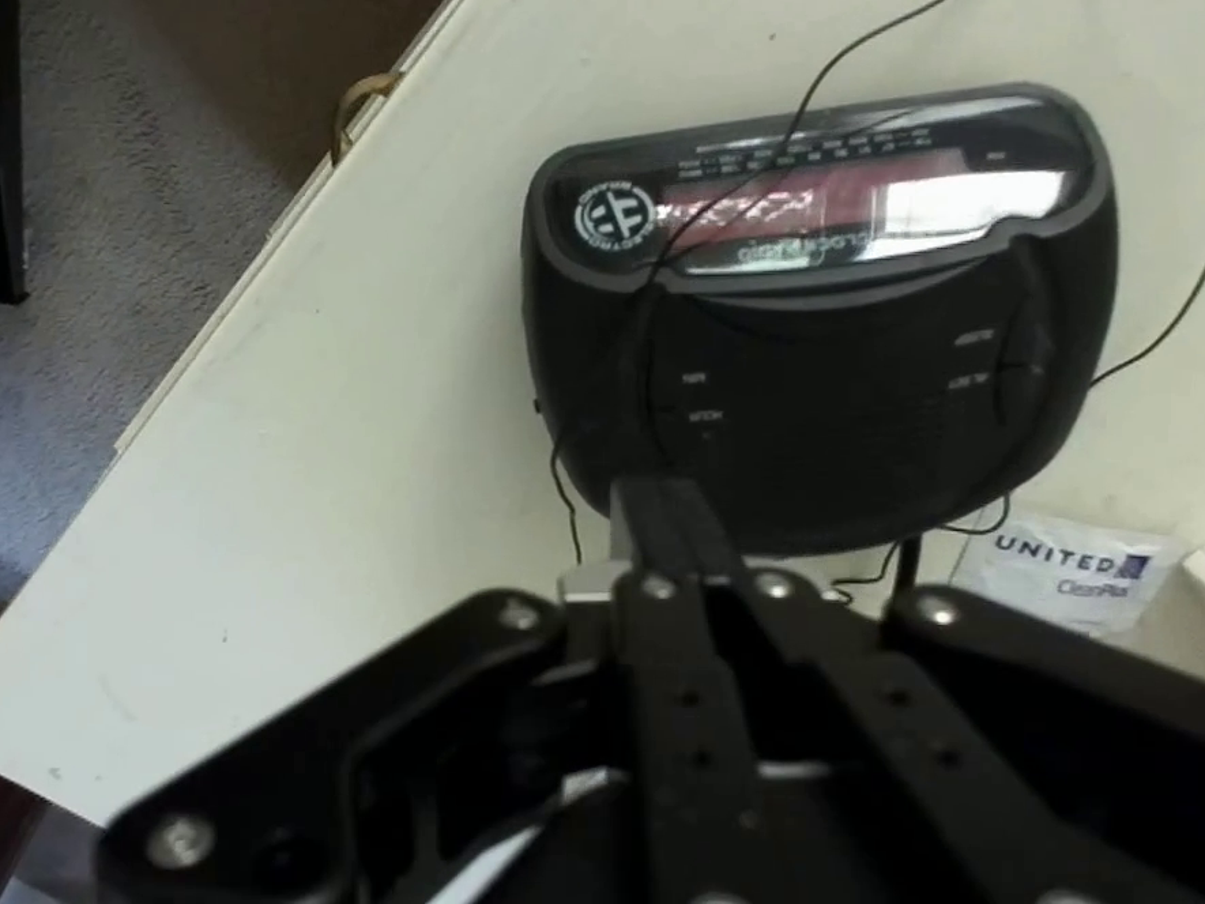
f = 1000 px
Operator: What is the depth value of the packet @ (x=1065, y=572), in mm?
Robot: 312 millimeters.
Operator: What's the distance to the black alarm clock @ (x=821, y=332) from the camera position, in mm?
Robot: 224 millimeters.
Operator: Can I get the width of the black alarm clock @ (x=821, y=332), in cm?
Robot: 13.7 centimeters.
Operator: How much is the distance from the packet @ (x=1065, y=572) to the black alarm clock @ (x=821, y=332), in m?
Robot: 0.153 meters.
